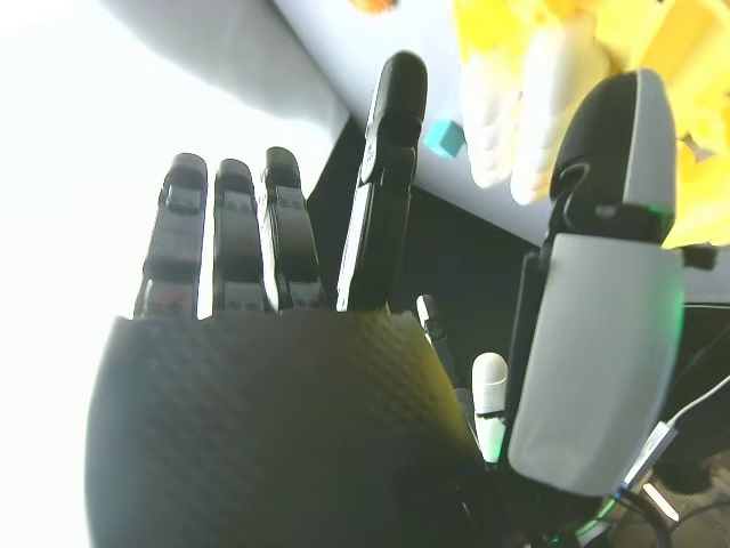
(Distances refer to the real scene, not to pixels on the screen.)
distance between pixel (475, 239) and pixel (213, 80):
520 millimeters
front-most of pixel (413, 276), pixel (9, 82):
Pixel (9, 82)
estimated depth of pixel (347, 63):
405 millimeters
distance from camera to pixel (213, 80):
362 millimeters
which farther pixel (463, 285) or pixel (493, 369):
Pixel (463, 285)
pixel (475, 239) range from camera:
710 millimeters
